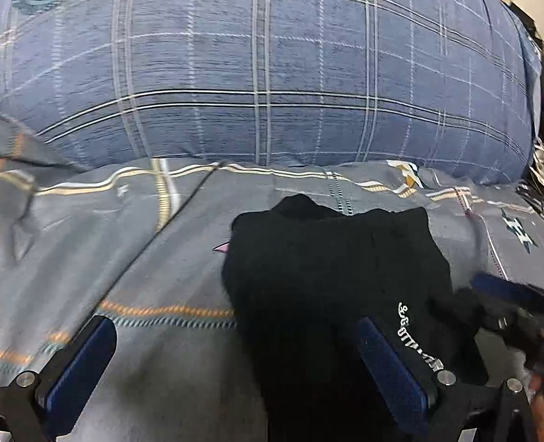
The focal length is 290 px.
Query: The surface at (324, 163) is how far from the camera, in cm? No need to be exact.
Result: 40 centimetres
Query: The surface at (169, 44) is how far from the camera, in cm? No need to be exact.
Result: 26 centimetres
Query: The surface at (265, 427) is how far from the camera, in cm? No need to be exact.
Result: 14 centimetres
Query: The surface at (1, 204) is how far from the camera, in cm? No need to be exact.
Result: 18 centimetres
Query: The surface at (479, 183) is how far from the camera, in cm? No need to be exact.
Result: 52 centimetres
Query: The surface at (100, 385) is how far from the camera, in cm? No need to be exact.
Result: 13 centimetres
